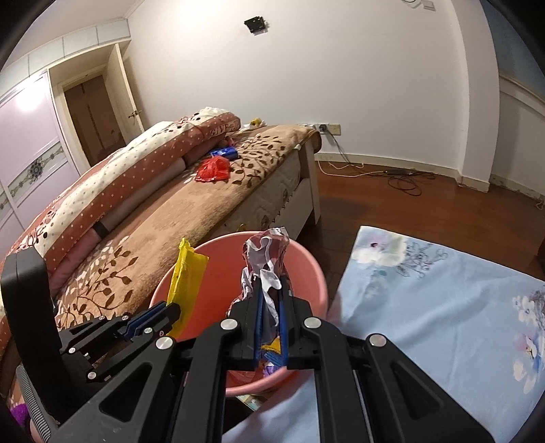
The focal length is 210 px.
distance camera the surface at (309,230)
=> 108.9 centimetres
In terms of depth, which comes first from the camera: the surface at (131,274) or the surface at (269,287)?
=> The surface at (269,287)
Is the separation between the surface at (160,85) and the camera under 400 centimetres?
=> Yes
Check if the surface at (278,150) is closer to camera than the surface at (161,289).
=> No
Report the depth value at the surface at (394,277).
=> 22.6 centimetres
